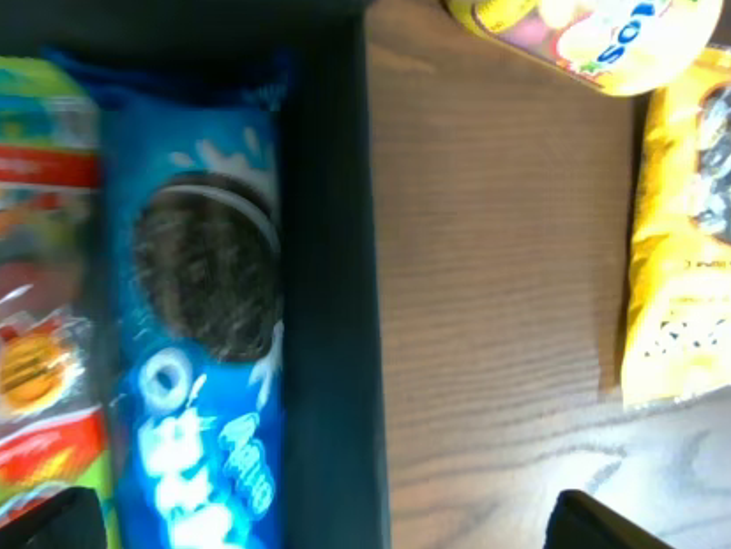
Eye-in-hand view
Identify whether the container @ [624, 43] is left or right of the gripper in the image.
Answer:
right
Vertically, in the gripper's view, how far is the container @ [624, 43] from the jaws' center line?
Answer:
7.1 centimeters up
What's the depth of the container @ [624, 43] in this frame?
Answer:
21.1 centimeters
